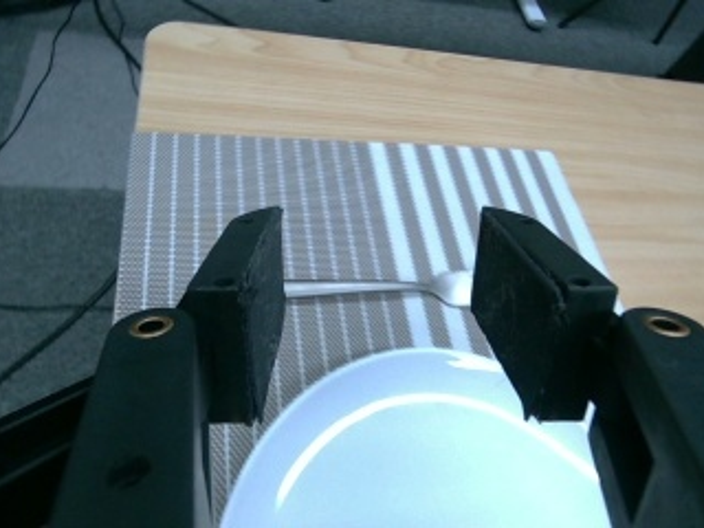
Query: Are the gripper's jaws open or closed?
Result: They are open.
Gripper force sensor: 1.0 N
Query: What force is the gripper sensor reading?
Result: The gripper force sensor reads 1.0 N.
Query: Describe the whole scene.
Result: A light wooden table stands on a grey carpeted floor with some black cables on it. On the table is a grey and white striped placemat holding a silver utensil and a pale, shiny plate. Two black gripper fingers reach in from the sides of the view.
Query: Is it the point at x=381, y=289 or the plate at x=414, y=463 that's closer to the camera?
Result: The plate.
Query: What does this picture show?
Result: A black gripper is held over a table with a striped placemat, a metal utensil and a pale plate on it.
